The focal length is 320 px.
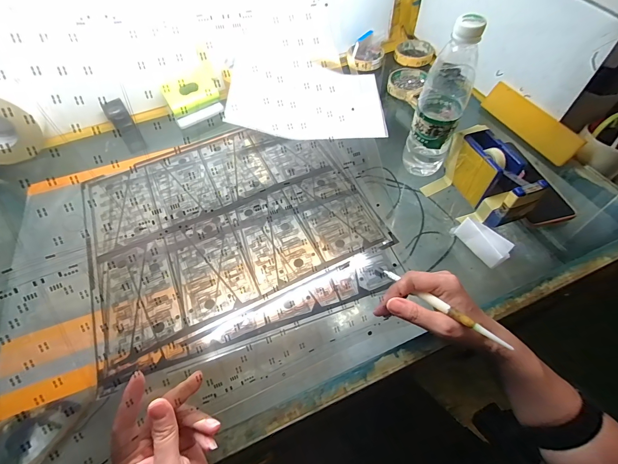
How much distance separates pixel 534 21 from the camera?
1.658 feet

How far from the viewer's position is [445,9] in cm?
66.5

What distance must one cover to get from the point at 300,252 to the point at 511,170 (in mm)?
309

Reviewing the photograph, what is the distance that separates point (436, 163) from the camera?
0.544 m

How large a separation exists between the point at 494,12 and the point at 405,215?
1.324 ft

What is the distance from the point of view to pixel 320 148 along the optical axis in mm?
577

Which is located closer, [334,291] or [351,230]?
[334,291]

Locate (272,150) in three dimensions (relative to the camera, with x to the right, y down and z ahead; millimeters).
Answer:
(-68, -151, 576)

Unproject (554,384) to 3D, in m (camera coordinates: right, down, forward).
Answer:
(0.252, 0.156, 0.337)

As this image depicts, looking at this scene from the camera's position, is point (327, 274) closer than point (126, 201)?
Yes

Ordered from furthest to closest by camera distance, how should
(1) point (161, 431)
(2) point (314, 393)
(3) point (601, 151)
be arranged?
(3) point (601, 151) > (2) point (314, 393) > (1) point (161, 431)

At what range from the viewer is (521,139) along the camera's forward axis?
574 millimetres

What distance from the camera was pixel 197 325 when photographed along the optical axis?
400mm

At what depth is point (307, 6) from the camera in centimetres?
28.9

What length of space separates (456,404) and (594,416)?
0.907 metres

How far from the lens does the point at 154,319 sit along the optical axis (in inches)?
15.99

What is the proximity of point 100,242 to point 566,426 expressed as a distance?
629 millimetres

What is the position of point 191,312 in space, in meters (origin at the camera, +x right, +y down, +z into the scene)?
(-0.153, 0.103, 0.409)

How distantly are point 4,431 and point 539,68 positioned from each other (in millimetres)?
1029

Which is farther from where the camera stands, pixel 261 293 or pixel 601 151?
pixel 601 151

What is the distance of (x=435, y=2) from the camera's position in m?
0.680

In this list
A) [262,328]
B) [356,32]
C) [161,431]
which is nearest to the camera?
[161,431]

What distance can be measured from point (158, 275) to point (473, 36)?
497mm
